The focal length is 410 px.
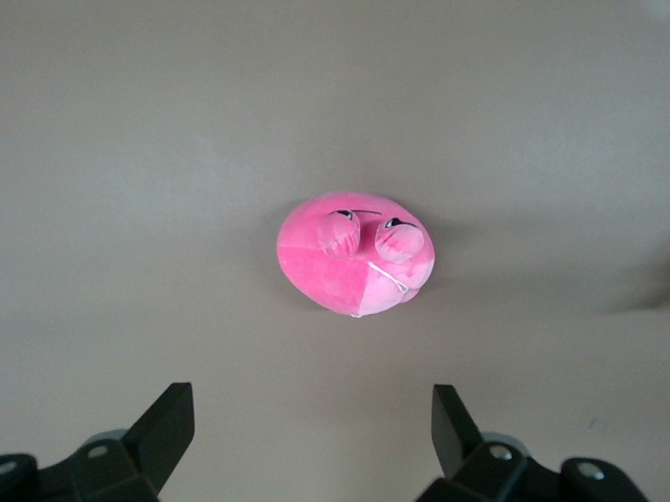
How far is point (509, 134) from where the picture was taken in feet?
1.799

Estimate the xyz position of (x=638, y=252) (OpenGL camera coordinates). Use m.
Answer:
(0.425, 0.004, -0.569)

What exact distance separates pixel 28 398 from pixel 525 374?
735 millimetres

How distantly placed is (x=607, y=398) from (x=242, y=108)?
0.673 metres

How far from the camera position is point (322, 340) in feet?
1.923

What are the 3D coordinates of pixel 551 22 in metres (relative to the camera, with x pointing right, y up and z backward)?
(0.281, 0.308, -0.531)

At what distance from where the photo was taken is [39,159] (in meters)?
0.552

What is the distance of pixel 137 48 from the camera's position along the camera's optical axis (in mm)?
534

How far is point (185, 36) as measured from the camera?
1.745 ft

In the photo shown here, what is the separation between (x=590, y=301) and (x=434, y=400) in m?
0.491

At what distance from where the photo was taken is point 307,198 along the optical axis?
559 millimetres

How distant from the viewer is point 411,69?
538 mm

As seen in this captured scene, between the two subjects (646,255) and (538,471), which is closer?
(538,471)

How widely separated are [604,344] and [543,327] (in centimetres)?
9.5

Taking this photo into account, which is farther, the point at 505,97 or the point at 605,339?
the point at 605,339

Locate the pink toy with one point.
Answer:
[353,256]

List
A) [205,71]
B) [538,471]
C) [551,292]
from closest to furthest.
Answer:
[538,471], [205,71], [551,292]

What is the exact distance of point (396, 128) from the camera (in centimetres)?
54.7
